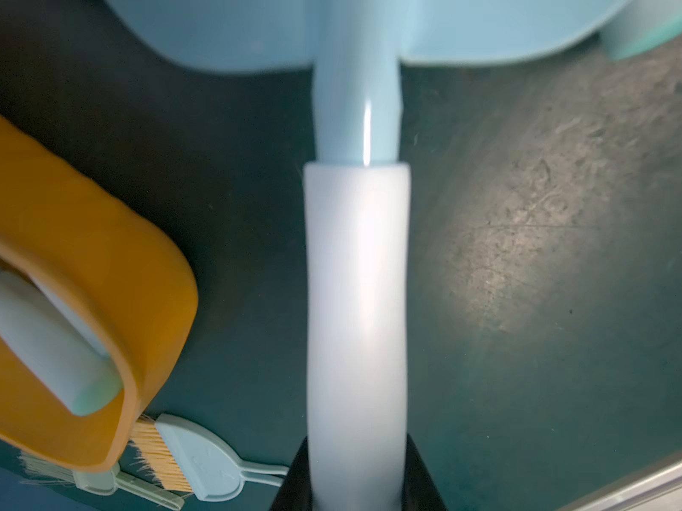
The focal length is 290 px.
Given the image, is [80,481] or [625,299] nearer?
[625,299]

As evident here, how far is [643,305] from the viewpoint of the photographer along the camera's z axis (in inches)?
4.98

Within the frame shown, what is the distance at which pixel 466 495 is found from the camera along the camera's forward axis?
229mm

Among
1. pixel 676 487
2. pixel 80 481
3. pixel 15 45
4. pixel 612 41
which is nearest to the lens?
pixel 612 41

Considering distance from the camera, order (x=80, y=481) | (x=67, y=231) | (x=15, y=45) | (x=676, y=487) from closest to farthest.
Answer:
1. (x=67, y=231)
2. (x=15, y=45)
3. (x=676, y=487)
4. (x=80, y=481)

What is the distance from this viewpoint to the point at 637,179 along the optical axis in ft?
0.350

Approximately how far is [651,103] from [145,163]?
0.715 feet

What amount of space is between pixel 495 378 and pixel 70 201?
0.236 metres

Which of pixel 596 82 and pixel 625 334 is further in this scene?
pixel 625 334

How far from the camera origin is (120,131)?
0.151m

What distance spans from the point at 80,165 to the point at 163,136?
0.192 ft

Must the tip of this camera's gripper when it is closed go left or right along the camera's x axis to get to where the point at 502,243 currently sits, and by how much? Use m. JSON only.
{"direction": "right", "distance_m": 0.071}

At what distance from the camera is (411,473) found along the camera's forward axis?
0.229ft

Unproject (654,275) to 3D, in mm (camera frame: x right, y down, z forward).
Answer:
(140, 8, 120)

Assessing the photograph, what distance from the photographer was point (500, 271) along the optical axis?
137 millimetres

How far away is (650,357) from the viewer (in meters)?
0.137

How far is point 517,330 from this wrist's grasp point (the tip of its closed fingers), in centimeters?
10.7

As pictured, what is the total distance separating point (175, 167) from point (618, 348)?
0.805ft

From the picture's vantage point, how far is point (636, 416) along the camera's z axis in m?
0.155

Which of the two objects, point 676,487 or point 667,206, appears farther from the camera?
point 676,487

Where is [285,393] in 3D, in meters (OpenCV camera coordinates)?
(-0.042, 0.100, 0.219)

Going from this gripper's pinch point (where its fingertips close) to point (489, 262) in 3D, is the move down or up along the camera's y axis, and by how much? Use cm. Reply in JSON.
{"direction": "up", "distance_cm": 5.1}

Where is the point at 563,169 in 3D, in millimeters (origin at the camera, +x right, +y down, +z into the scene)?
(89, -32, 111)

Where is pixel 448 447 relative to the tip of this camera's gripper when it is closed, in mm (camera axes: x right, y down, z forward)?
(76, 81, 113)

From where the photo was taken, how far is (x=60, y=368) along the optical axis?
0.151 m

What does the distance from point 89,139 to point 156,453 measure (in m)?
0.288

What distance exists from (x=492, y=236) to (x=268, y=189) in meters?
0.110
